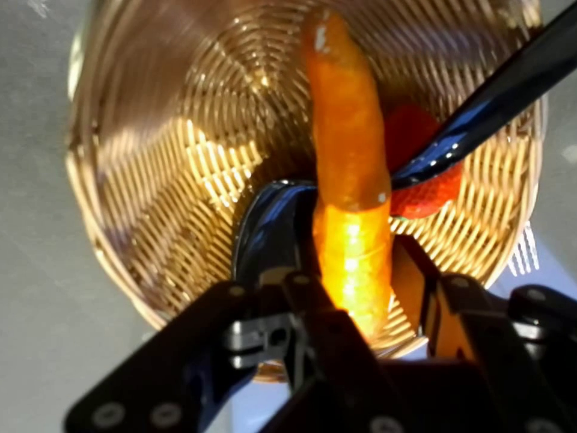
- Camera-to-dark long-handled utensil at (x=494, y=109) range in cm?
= 13.7
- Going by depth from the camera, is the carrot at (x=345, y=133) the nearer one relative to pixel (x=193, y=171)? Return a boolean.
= True
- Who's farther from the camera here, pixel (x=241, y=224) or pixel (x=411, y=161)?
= pixel (x=241, y=224)
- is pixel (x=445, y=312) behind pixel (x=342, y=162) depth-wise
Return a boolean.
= False
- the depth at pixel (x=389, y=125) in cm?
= 17.8
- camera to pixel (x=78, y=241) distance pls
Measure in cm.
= 32.5
